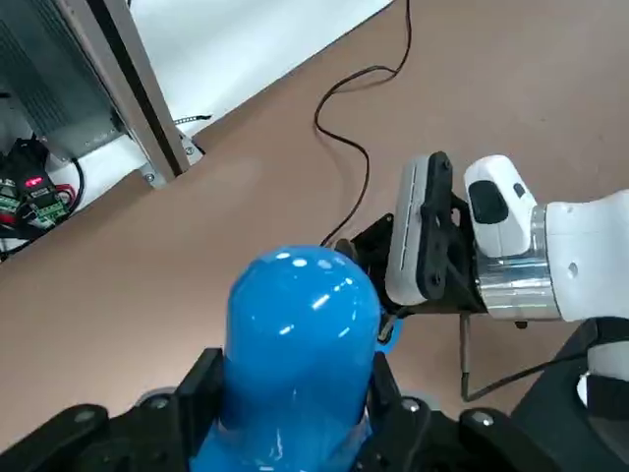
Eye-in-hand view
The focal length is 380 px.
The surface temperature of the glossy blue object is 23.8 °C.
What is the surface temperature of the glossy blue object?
23.8 °C
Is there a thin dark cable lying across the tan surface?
Yes, a thin dark cable curves across the tan surface.
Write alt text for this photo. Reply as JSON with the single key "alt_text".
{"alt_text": "A glossy blue rounded object between black gripper parts, with white and silver robotic equipment beside it above a tan surface."}
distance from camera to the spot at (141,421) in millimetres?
~97 millimetres
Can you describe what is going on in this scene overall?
A shiny blue object with a rounded top sits between black mechanical parts at the bottom of the view. White and silver robotic hardware extends in from the right, and a dark cable runs over the tan surface behind. In the upper left there is a metal frame with some wired electronics next to it.
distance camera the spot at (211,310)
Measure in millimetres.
~442 millimetres
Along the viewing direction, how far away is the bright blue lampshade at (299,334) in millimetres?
~118 millimetres
